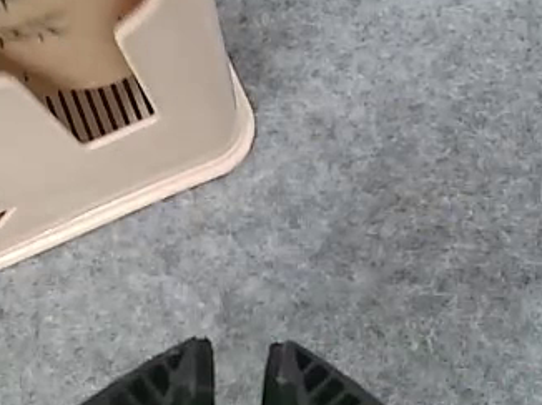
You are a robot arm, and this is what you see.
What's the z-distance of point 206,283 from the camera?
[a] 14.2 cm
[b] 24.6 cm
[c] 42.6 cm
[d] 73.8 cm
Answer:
b
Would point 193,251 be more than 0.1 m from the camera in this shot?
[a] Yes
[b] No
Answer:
a
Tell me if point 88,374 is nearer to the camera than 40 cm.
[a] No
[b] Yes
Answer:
b
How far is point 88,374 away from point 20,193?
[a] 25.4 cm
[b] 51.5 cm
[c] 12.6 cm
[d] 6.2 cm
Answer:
d
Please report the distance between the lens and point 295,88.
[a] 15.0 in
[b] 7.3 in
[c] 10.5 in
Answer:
c
